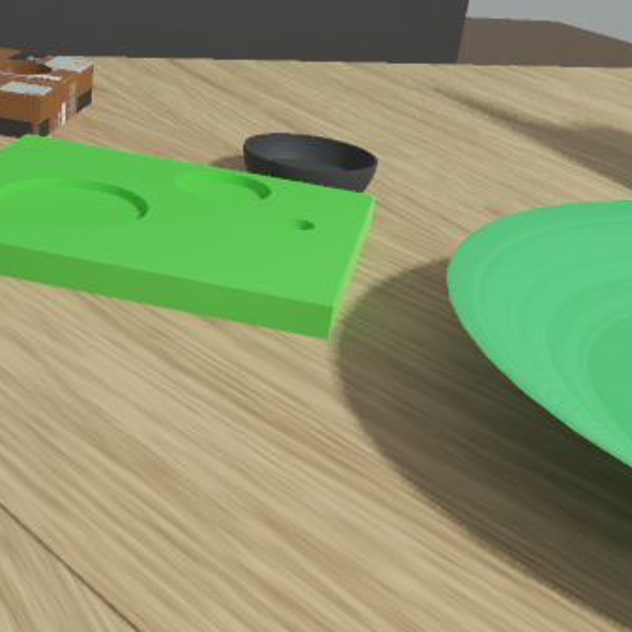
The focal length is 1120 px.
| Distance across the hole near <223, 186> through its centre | 3 cm |
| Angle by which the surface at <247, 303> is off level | 90 deg |
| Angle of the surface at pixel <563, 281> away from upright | 63 deg |
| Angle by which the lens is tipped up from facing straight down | 68 deg |
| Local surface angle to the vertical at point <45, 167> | 90 deg |
